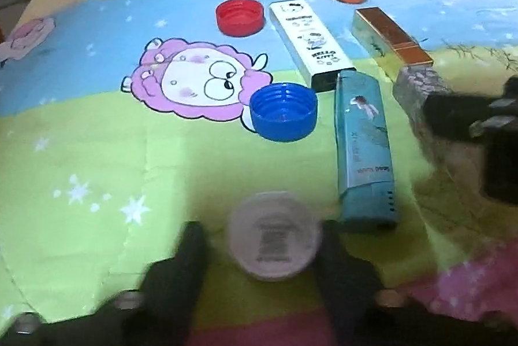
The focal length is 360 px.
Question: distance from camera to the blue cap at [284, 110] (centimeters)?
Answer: 16.1 centimeters.

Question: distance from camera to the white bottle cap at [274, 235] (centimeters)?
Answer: 11.5 centimeters.

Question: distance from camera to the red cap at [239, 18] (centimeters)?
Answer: 21.5 centimeters.

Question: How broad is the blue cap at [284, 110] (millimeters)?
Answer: 29 millimeters.

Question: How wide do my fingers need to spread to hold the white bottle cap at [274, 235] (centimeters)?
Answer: 3.0 centimeters.

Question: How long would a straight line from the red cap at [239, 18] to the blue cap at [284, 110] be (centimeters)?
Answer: 8.6 centimeters.

